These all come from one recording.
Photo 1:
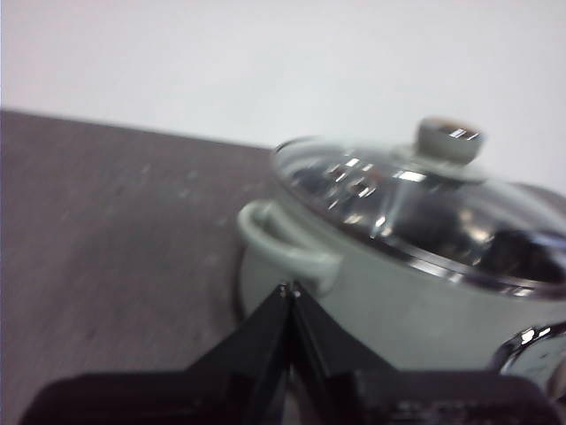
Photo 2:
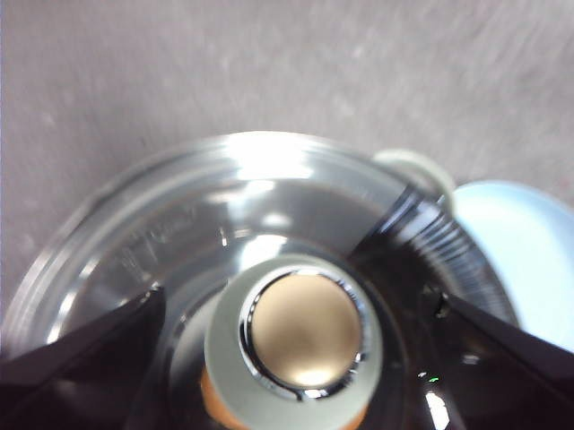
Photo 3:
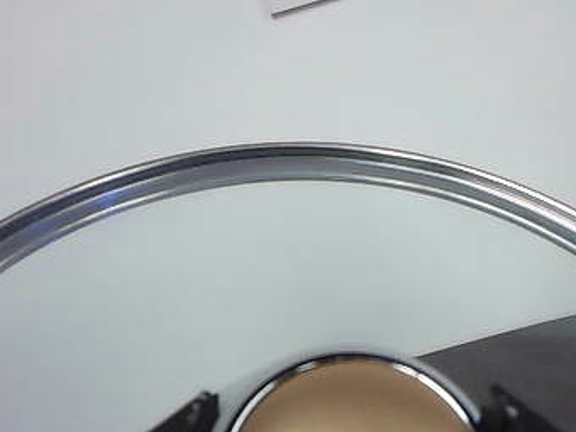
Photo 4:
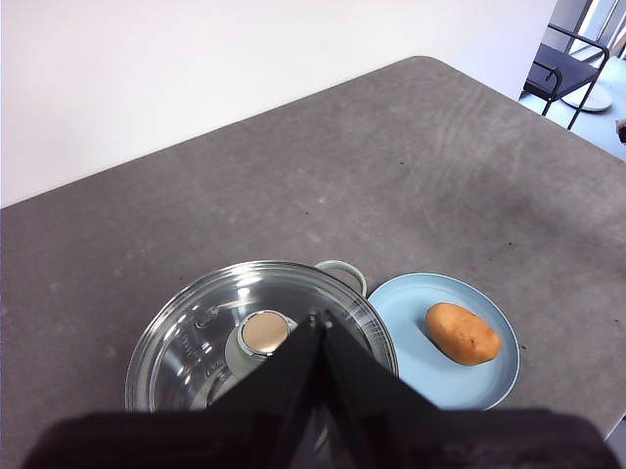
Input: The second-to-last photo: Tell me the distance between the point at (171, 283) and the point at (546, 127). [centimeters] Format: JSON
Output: {"result_cm": 45.6}
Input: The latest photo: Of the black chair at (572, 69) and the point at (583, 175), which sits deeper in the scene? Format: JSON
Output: {"result": "black chair at (572, 69)"}
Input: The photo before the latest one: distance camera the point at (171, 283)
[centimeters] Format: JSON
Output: {"result_cm": 81.7}
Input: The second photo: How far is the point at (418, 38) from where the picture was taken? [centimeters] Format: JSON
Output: {"result_cm": 50.5}
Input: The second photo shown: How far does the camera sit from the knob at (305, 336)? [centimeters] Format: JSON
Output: {"result_cm": 14.5}
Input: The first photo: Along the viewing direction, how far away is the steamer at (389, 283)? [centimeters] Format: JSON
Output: {"result_cm": 21.2}
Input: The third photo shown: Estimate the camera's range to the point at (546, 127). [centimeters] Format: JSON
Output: {"result_cm": 87.1}
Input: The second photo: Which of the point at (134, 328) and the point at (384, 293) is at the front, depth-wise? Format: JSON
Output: {"result": "point at (134, 328)"}
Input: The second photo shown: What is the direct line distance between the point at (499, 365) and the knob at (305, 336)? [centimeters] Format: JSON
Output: {"result_cm": 6.8}
